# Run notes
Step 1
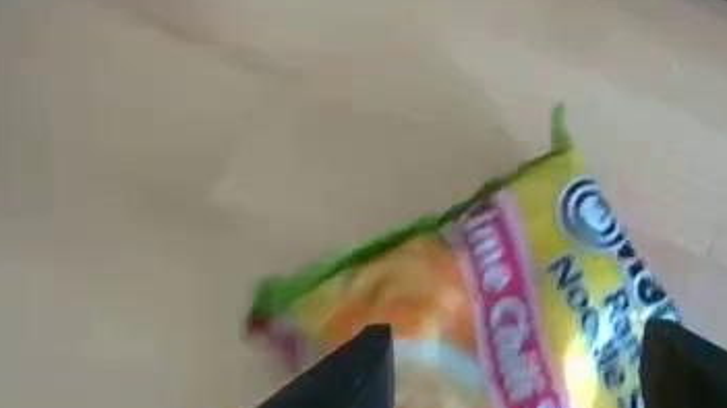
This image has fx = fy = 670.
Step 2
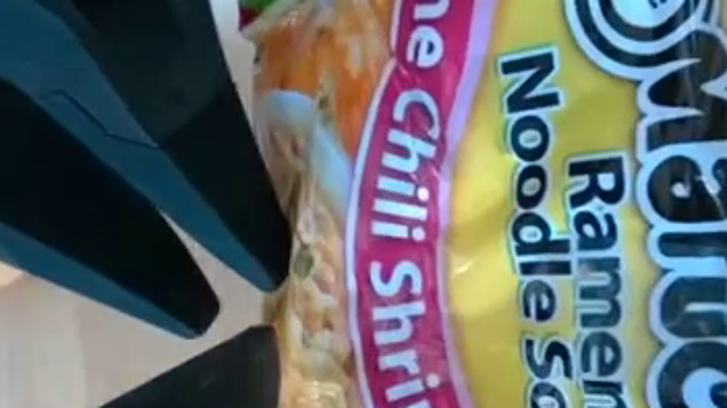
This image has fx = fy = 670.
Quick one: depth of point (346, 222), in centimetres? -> 11.1
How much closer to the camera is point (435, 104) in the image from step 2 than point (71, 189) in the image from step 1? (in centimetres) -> 11.9
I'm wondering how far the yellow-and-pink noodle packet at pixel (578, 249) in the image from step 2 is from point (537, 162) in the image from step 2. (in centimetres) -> 1.3
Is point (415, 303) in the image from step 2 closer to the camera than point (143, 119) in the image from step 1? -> yes
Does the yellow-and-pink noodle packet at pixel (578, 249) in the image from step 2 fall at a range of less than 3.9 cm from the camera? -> no
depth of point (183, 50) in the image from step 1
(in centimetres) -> 23.4
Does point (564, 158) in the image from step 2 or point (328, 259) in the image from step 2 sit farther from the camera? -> point (328, 259) in the image from step 2
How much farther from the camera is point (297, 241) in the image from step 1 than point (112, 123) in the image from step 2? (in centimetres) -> 10.3
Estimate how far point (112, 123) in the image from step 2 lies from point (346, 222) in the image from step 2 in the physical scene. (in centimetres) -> 3.9
